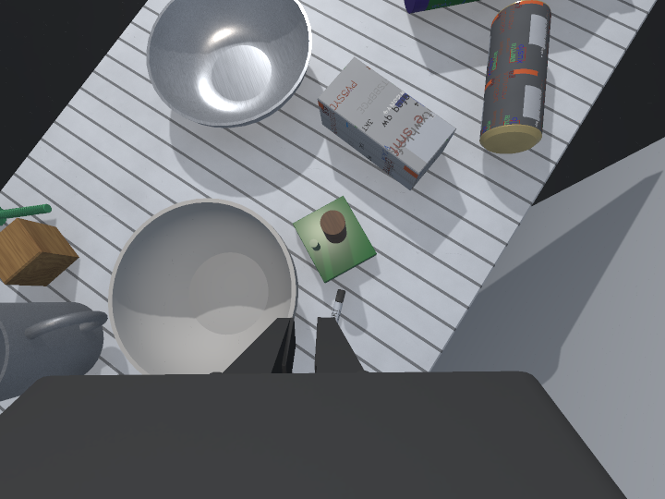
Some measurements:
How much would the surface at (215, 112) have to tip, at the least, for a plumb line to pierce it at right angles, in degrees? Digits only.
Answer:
32
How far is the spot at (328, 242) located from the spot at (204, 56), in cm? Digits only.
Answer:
25.9
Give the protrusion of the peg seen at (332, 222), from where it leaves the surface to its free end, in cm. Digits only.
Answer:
4.7
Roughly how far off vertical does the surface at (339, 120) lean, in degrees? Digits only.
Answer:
1
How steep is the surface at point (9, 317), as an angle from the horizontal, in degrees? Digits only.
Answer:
90
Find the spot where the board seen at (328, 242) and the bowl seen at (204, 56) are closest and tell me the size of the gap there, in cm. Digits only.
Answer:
10.4
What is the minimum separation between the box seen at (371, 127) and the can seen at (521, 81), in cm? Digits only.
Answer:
3.0
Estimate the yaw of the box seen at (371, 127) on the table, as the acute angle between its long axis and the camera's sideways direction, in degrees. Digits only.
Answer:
40
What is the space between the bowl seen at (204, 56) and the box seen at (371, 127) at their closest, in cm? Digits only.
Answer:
2.6
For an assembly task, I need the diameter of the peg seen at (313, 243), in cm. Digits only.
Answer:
0.8
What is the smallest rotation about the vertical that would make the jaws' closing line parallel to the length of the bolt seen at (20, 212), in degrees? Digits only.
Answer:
6
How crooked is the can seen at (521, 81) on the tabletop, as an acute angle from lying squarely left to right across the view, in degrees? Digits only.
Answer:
81
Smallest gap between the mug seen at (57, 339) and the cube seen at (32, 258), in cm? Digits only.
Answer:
2.3
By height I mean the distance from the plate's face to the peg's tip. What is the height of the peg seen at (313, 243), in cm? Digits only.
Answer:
2.4
